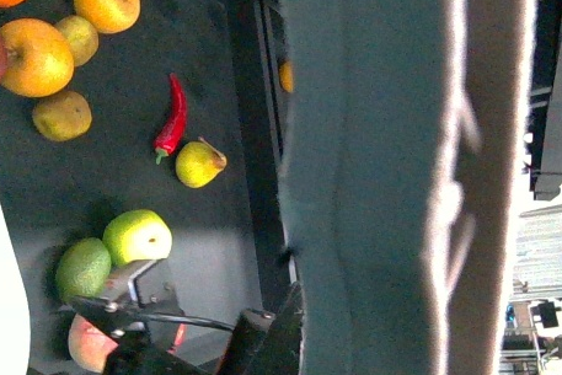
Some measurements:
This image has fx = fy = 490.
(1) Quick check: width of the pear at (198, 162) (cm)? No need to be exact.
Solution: ~7 cm
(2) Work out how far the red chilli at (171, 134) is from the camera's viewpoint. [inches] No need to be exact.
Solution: ~29 in
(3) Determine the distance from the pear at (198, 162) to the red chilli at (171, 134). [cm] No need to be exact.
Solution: ~6 cm
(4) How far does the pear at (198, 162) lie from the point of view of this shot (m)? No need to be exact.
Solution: ~0.75 m
